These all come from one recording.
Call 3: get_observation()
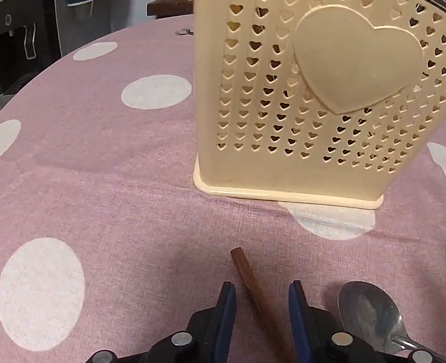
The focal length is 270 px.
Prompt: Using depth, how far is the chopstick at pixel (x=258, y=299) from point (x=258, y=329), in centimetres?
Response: 1.6cm.

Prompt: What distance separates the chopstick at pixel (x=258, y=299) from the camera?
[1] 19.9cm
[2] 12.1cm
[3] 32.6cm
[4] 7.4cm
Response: [2] 12.1cm

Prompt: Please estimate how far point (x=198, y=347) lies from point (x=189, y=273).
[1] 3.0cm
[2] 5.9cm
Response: [2] 5.9cm

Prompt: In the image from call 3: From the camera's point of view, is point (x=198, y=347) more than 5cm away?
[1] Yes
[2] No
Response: [1] Yes

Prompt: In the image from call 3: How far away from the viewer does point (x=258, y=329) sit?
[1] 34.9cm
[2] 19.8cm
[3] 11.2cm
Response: [3] 11.2cm

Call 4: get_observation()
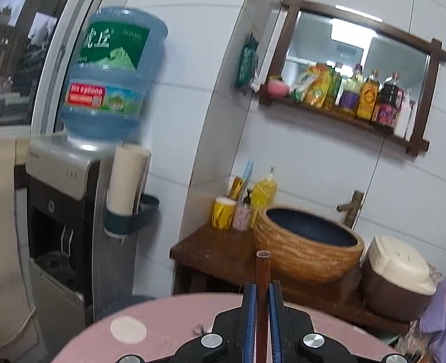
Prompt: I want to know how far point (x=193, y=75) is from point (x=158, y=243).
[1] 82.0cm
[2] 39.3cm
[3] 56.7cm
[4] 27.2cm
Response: [3] 56.7cm

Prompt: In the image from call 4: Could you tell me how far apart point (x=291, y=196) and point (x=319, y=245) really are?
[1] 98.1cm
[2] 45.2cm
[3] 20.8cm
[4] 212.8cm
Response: [2] 45.2cm

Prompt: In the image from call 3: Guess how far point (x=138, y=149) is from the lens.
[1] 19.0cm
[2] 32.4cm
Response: [1] 19.0cm

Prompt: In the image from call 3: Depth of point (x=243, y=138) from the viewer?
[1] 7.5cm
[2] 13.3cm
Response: [2] 13.3cm

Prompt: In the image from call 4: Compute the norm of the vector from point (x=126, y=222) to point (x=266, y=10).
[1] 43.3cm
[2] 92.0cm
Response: [2] 92.0cm

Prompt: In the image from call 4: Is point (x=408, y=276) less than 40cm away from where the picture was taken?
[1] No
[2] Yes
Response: [1] No

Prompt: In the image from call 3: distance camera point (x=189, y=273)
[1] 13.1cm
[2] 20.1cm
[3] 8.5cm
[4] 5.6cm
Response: [1] 13.1cm

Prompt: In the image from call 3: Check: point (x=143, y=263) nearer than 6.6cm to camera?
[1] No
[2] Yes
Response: [1] No

